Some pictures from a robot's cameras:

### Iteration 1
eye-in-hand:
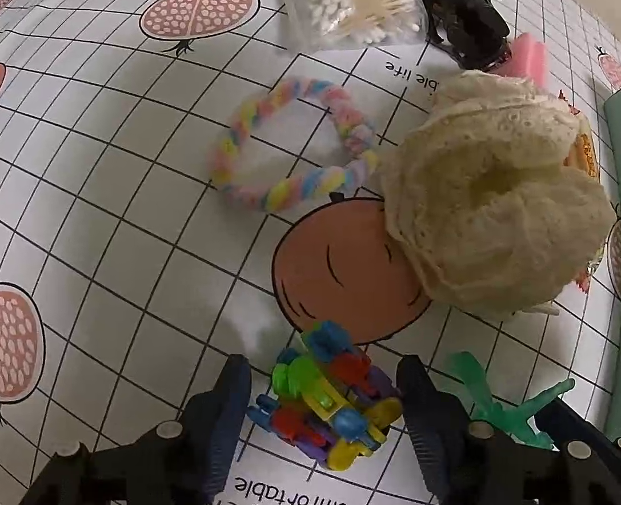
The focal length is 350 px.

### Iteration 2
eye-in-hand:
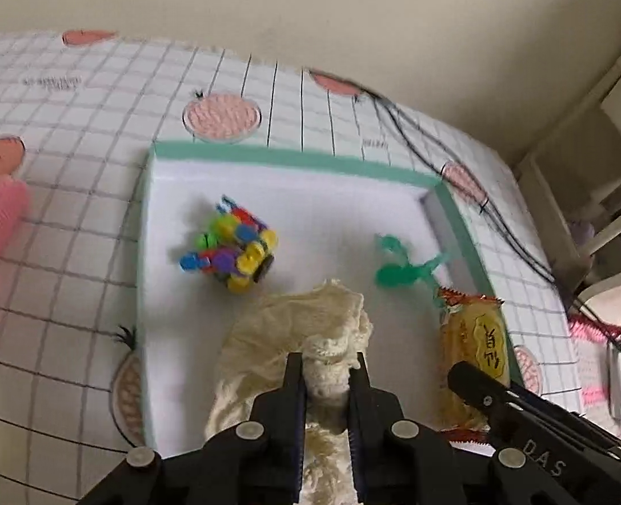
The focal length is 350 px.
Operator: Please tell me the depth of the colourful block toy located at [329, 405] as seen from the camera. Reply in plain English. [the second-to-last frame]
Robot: Somewhere near 3.7 inches.
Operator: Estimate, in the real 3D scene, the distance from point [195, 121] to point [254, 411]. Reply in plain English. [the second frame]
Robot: Straight line: 9.4 inches.
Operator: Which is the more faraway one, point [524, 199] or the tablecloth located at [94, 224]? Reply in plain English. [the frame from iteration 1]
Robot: The more distant is the tablecloth located at [94, 224].
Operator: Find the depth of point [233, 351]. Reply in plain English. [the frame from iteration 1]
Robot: Roughly 5.1 inches from the viewpoint.
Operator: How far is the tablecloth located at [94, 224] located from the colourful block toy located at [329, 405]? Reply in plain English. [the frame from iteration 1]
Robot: Around 4.8 inches, point to point.
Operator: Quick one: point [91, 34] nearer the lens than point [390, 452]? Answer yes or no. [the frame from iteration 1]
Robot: No.
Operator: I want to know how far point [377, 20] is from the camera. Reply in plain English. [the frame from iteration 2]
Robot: The camera is 13.7 inches from point [377, 20].
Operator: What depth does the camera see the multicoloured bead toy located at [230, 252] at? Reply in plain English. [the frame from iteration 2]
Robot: Roughly 6.7 inches.
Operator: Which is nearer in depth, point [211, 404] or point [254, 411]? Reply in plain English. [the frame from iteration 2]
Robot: Point [254, 411] is in front.
